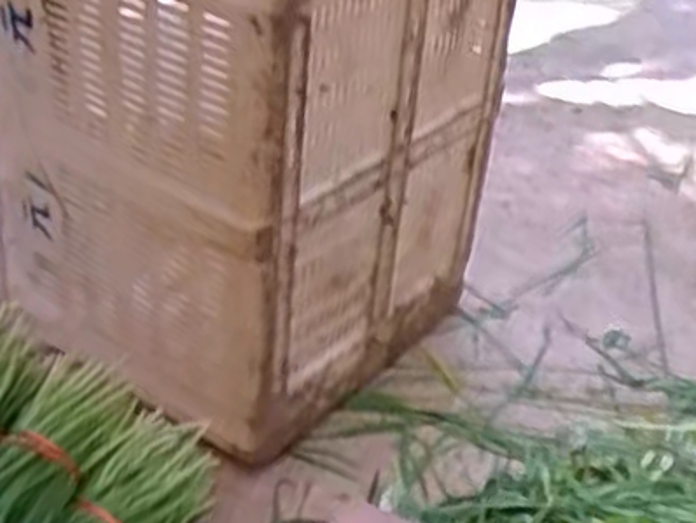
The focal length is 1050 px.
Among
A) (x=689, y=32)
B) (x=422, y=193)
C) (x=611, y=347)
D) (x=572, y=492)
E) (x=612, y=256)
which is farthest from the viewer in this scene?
(x=689, y=32)

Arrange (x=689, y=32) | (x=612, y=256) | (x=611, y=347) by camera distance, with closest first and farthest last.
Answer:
(x=611, y=347), (x=612, y=256), (x=689, y=32)

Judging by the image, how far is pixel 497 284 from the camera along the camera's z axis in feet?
4.181

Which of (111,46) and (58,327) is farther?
(58,327)

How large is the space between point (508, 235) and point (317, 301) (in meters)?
0.445

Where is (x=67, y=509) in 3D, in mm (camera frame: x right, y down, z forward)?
(-243, 214, 920)

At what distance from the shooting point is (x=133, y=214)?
3.225ft

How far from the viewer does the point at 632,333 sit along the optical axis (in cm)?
120.2

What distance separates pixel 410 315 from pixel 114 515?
390 millimetres

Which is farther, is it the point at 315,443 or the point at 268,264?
the point at 315,443

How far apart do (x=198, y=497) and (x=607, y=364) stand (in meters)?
0.470

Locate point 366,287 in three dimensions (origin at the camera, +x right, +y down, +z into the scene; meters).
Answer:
(0.018, 0.026, 1.050)

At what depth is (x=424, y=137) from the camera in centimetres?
100.5

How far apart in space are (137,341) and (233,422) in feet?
0.448

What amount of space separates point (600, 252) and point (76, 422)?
0.687 metres

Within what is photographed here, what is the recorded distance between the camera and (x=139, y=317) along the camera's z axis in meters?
1.047

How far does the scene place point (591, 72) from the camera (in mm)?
1666

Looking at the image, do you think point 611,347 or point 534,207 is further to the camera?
point 534,207

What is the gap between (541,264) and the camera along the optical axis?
4.314 feet

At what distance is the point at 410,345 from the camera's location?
46.52 inches

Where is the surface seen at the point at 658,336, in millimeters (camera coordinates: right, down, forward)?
(346, 83, 1196)

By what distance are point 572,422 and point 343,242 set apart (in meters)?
0.315

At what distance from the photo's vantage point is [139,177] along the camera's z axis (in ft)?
3.100
